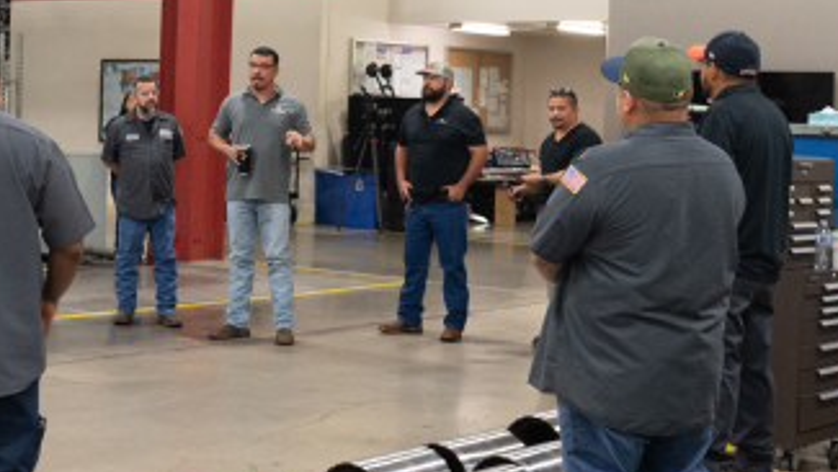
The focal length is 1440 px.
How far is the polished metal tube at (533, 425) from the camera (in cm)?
577.0
